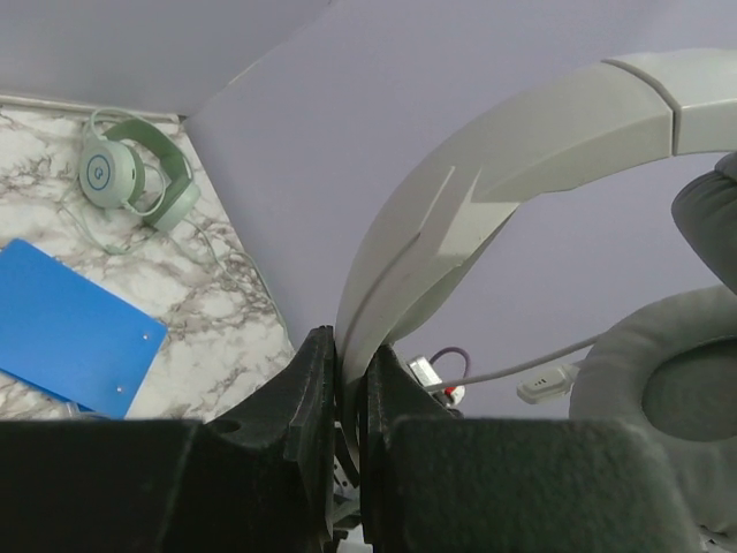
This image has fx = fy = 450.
Prompt: At what distance from the camera does the point at (x=438, y=86) appear?
Response: 783 mm

Prompt: Find the depth of the point at (x=509, y=179).
Response: 87 mm

Prompt: How far is the point at (x=261, y=206) to the point at (x=379, y=116)?
Response: 317 mm

Prompt: What's the distance to the point at (x=379, y=116) from the camera position?
Response: 832 mm

Prompt: I'd like the distance from the camera to the point at (x=188, y=373).
Response: 726 mm

Prompt: How far back from the lens is the point at (x=52, y=331)?
Response: 567 mm

Prompt: Is the camera more than 500 mm away from the point at (x=237, y=305)? Write 1 for yes and 0 for no.
Response: 1

